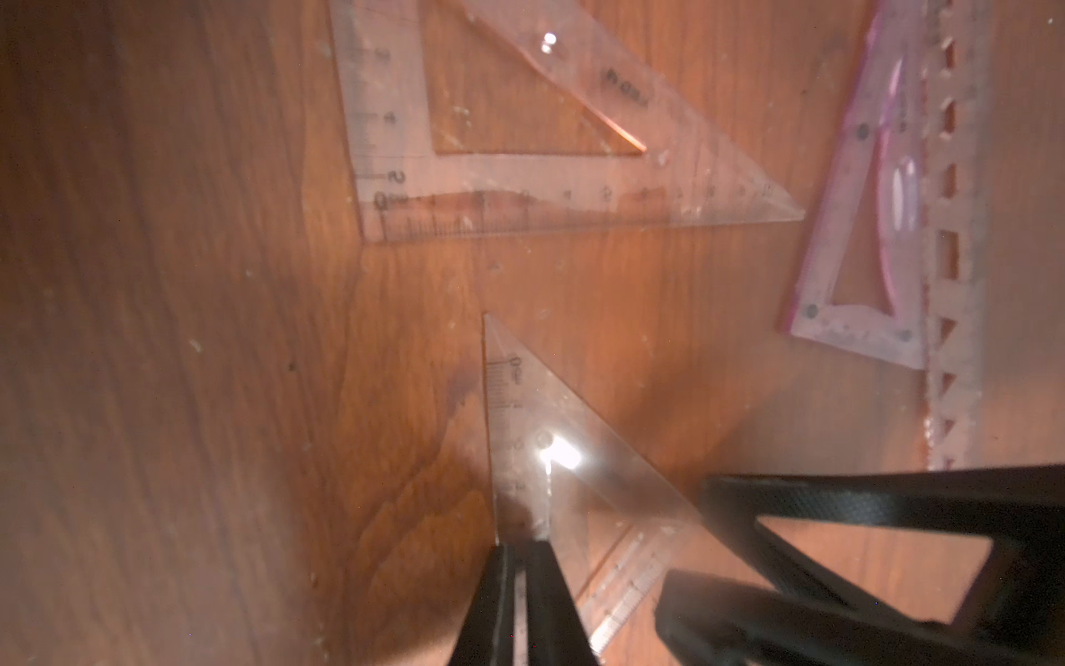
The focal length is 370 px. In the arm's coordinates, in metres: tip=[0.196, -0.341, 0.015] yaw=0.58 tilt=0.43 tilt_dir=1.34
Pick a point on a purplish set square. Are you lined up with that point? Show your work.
Purplish set square: pixel (846, 271)
Where the gripper would land: (520, 537)
Error right in the image ≈ 0.105 m
Error up in the image ≈ 0.065 m
Image right, in the arm's axes = (cos(yaw), sin(yaw)) = (cos(0.58), sin(0.58)) = (0.836, 0.548)
Image up, in the arm's axes = (-sin(yaw), cos(yaw)) = (-0.548, 0.836)
Move = error right · image right + error up · image up = 0.105 · (0.836, 0.548) + 0.065 · (-0.548, 0.836) = (0.052, 0.112) m
Goal = tip + move = (0.196, -0.341) + (0.052, 0.112) = (0.248, -0.229) m
Distance to move = √(0.052² + 0.112²) = 0.123 m
Lined up (within 0.02 m)? 0.123 ≥ 0.02, so no
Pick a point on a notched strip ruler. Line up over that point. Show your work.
Notched strip ruler: pixel (953, 260)
Where the gripper would land: (520, 537)
Error right in the image ≈ 0.155 m
Error up in the image ≈ 0.068 m
Image right, in the arm's axes = (cos(yaw), sin(yaw)) = (cos(0.58), sin(0.58)) = (0.836, 0.548)
Image up, in the arm's axes = (-sin(yaw), cos(yaw)) = (-0.548, 0.836)
Move = error right · image right + error up · image up = 0.155 · (0.836, 0.548) + 0.068 · (-0.548, 0.836) = (0.092, 0.142) m
Goal = tip + move = (0.196, -0.341) + (0.092, 0.142) = (0.288, -0.199) m
Distance to move = √(0.092² + 0.142²) = 0.169 m
Lined up to begin with (within 0.02 m)? 0.169 ≥ 0.02, so no
